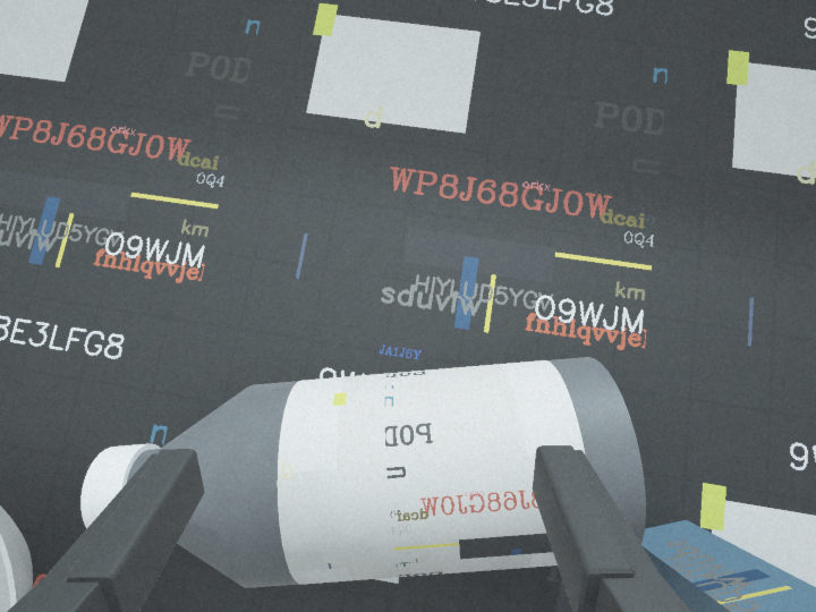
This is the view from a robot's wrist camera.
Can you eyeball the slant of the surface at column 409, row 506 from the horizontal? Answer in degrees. 9
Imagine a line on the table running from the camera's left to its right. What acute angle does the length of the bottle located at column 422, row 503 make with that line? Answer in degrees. 5
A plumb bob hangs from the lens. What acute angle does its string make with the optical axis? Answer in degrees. 9
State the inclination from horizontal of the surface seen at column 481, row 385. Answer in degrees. 53
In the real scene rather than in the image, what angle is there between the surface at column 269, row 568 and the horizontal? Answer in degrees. 40
